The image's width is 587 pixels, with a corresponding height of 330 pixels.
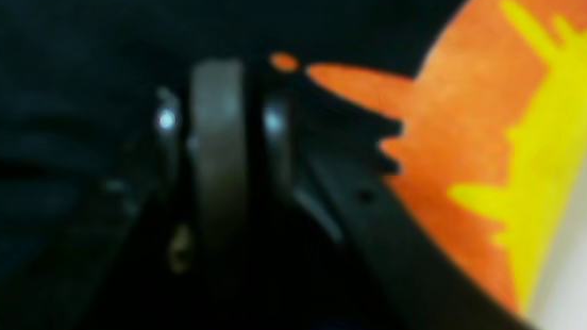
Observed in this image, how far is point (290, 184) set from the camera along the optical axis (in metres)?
0.09

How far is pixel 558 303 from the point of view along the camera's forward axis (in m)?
0.13

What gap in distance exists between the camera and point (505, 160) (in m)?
0.12

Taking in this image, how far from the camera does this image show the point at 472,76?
5.04 inches

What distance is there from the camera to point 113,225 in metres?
0.08

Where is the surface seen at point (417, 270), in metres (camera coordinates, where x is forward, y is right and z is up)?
(0.070, 0.014, -0.012)

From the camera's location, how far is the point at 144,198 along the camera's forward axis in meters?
0.08

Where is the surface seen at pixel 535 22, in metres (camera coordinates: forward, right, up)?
(0.129, 0.051, 0.031)

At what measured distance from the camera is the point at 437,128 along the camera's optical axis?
126 millimetres

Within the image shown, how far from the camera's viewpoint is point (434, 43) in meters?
0.13

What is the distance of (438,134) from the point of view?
126 mm

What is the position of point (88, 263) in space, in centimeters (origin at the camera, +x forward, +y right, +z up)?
(7.0, -2.5, -1.2)
